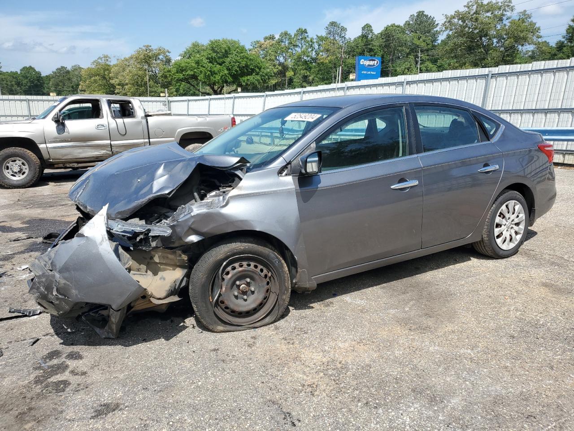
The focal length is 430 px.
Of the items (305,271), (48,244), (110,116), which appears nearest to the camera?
(305,271)

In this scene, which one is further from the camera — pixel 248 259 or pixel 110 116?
pixel 110 116

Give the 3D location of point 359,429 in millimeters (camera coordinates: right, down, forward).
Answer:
(394, 1164, 2338)

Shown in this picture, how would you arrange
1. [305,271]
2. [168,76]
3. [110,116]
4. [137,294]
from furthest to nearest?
[168,76]
[110,116]
[305,271]
[137,294]

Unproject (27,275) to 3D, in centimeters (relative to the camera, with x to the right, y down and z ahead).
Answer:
(-274, 63, 454)

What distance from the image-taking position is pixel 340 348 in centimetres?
314

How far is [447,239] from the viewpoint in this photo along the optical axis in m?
4.27

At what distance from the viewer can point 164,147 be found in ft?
13.5

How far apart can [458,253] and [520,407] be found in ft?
9.05

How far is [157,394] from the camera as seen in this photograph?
8.67ft

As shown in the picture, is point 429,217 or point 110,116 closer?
point 429,217

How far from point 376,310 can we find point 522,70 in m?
11.7

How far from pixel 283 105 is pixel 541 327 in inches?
124

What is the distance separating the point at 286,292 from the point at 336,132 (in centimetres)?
141

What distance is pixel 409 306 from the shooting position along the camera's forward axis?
12.4 feet

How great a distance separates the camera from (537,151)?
4.77m

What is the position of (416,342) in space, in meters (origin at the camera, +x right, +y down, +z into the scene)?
(0.97, 0.95, 3.21)

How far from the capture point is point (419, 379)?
2.77 m

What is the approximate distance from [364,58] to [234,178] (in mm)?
62694

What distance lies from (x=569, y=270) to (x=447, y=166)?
5.94 ft

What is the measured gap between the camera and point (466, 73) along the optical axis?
13.6m

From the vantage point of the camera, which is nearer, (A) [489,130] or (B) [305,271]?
(B) [305,271]

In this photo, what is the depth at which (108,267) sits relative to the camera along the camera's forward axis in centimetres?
288
